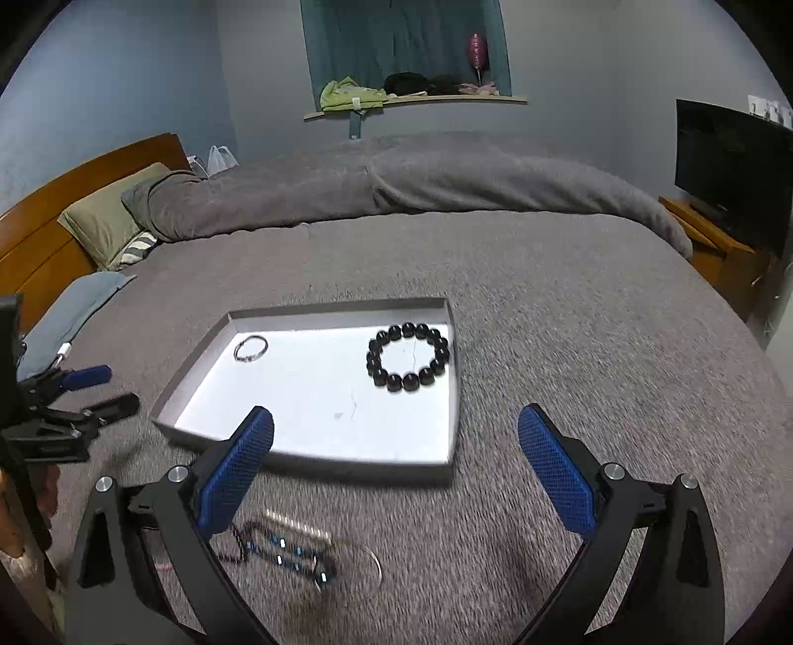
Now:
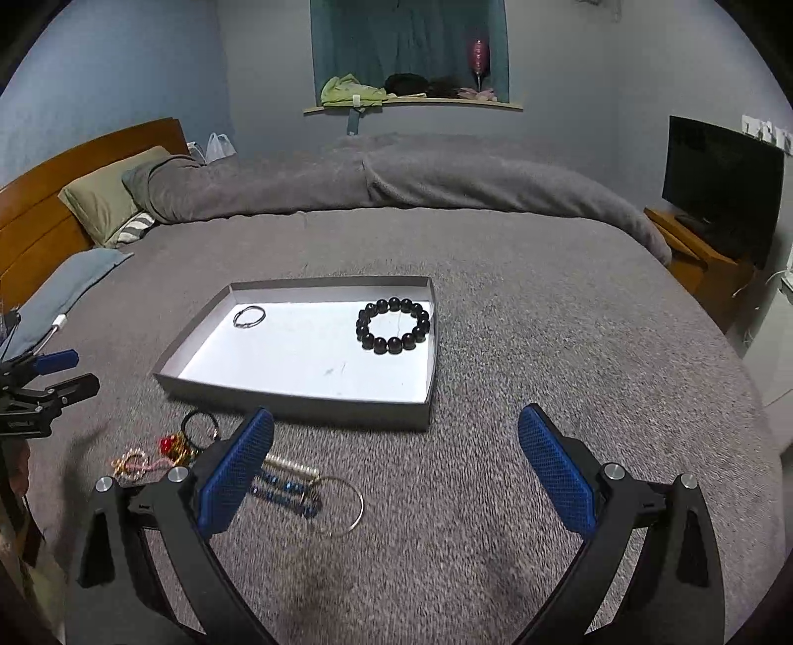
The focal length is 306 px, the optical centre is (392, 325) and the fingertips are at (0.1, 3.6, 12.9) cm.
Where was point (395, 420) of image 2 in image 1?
[414, 476]
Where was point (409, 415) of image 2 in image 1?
[430, 474]
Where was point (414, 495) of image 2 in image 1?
[437, 561]
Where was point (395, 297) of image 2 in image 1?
[409, 322]
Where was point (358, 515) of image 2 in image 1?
[376, 582]
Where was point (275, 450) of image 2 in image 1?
[281, 507]
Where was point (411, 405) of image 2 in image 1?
[433, 465]
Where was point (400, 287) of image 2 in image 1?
[413, 309]
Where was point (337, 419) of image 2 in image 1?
[349, 475]
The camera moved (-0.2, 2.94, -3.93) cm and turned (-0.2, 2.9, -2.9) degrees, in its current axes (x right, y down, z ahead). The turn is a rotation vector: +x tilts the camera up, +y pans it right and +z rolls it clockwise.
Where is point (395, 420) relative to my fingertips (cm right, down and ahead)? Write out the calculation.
Same point in image 1: (414, 476)
Lens distortion: too large to triangulate
Depth by eye ≈ 22.8 cm
Right of the camera ≈ 0.2 cm
Down from the camera ≈ 7.3 cm
From the fingertips = (right, down, depth) - fingertips = (0.2, 7.3, 22.8) - (0.1, 3.6, 12.9) = (0.1, 3.7, 9.9) cm
Would the fingertips close on that exact spot? no
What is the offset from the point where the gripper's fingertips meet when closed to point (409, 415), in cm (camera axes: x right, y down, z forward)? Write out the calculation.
Same point in image 1: (430, 474)
Lens distortion: too large to triangulate
Depth by eye ≈ 22.3 cm
Right of the camera ≈ 1.3 cm
Down from the camera ≈ 6.8 cm
From the fingertips = (right, down, depth) - fingertips = (1.3, 6.8, 22.3) - (0.1, 3.6, 12.9) = (1.2, 3.2, 9.4) cm
Would the fingertips close on that exact spot? no
